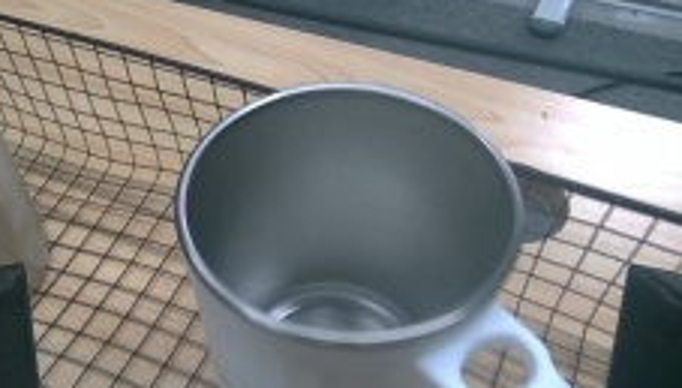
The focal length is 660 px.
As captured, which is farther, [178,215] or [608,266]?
[608,266]

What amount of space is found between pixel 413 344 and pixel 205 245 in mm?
70

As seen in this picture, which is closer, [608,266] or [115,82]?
[608,266]

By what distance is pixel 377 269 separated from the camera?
9.24 inches

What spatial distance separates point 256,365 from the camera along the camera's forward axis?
0.157 meters

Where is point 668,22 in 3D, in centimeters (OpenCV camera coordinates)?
(70.9, -37.0, 156.1)

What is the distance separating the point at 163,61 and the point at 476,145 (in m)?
0.123

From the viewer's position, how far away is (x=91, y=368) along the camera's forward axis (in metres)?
0.238

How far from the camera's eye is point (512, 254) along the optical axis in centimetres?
15.5

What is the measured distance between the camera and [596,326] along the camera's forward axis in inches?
10.49

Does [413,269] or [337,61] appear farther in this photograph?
[337,61]

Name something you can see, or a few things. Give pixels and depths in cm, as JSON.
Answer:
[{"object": "upright mug", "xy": [350, 269], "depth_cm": 23.8}]

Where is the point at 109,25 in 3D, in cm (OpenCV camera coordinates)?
(-14.3, -10.3, 39.8)

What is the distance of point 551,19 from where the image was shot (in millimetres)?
1488

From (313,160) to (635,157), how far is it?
19.2cm

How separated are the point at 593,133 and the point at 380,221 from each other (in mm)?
169

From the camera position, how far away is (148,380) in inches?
9.30

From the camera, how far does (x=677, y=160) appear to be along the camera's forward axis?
0.333 m
